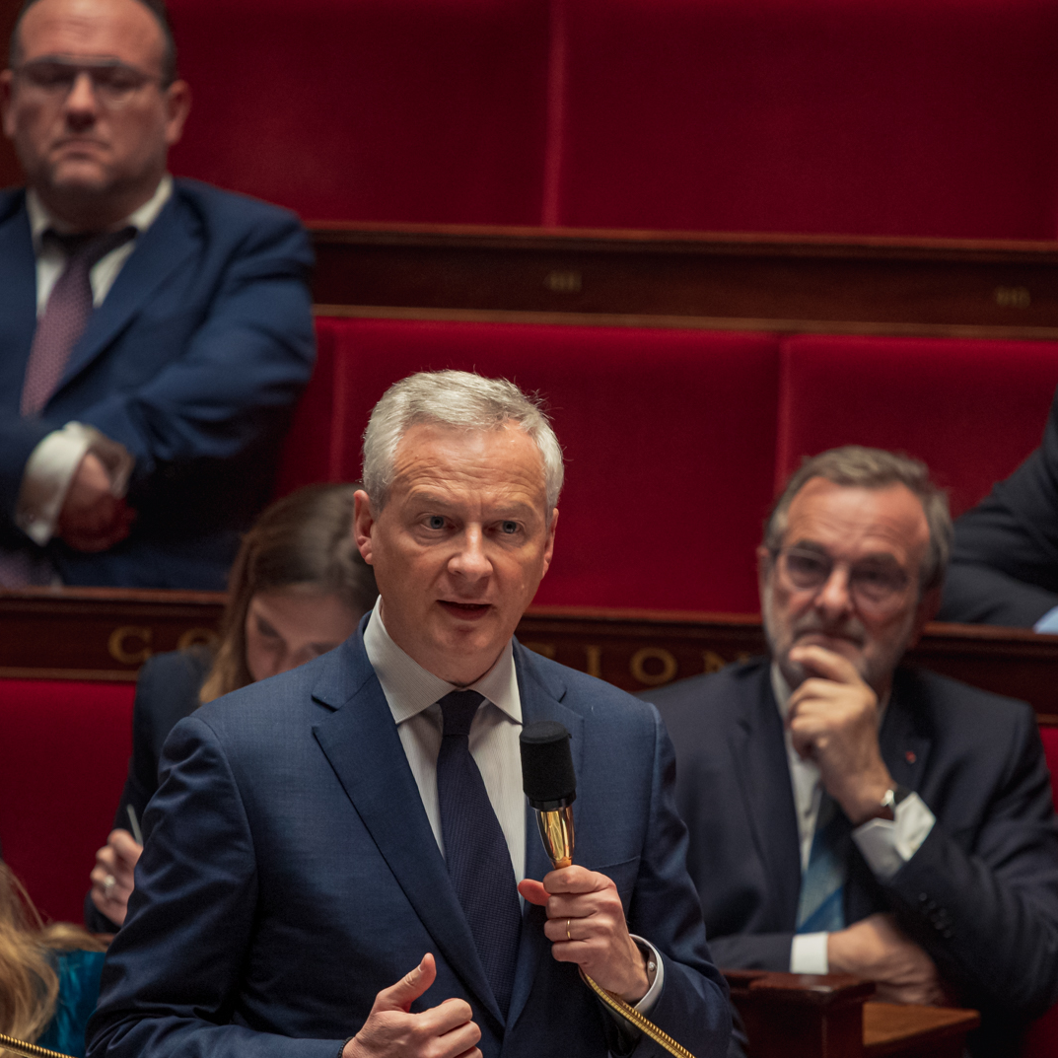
If I drew a straight line from the dark blue tie at pixel (477,851) to the striped light blue tie at pixel (822,873), how long would it be, in m? Number only. Answer: 1.12
